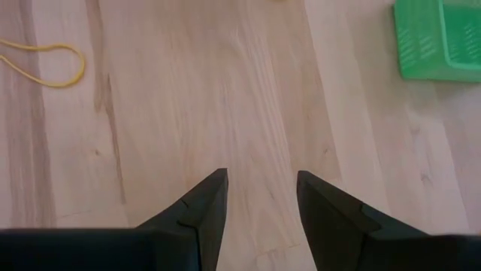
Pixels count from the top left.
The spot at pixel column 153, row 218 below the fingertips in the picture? Yes.
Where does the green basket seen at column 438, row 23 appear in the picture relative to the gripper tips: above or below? Above.
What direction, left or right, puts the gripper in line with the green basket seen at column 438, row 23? Right.
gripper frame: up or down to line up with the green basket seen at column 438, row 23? Up.
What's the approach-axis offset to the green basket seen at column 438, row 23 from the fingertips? 13.5 centimetres.
